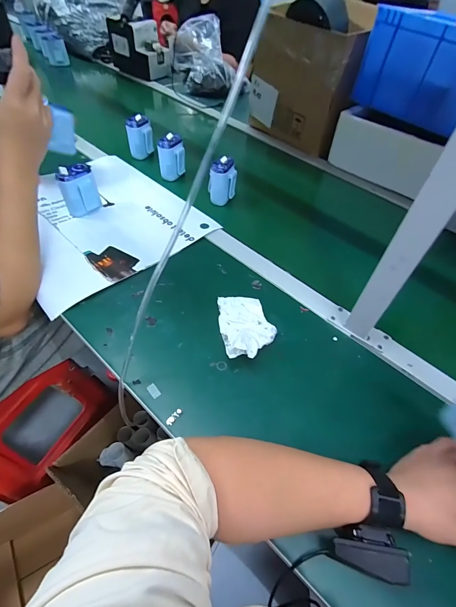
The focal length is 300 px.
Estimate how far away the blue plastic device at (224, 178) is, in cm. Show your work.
Endpoints: (224, 155), (220, 206)
Real size ≈ 11.2 cm
Size in pixels = √((224 − 220)² + (206 − 155)²) = 51 px
Depth = focal length × real size ÷ size in pixels = 300 × 11.2 ÷ 51 = 65.9 cm
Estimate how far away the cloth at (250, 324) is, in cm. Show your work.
Endpoints: (249, 297), (249, 358)
Real size ≈ 9.3 cm
Size in pixels = 358 − 297 = 61 px
Depth = focal length × real size ÷ size in pixels = 300 × 9.3 ÷ 61 = 45.7 cm
